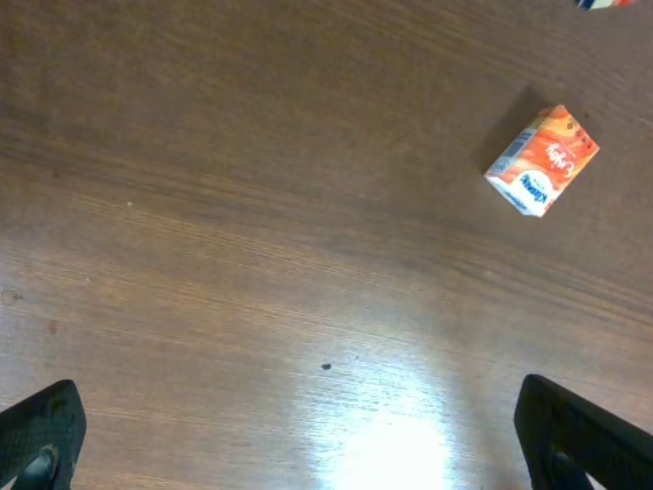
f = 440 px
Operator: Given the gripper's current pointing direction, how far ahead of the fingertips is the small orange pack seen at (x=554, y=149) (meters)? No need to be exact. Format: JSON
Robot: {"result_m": 0.27}
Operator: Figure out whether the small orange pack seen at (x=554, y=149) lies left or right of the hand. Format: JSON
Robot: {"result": "right"}
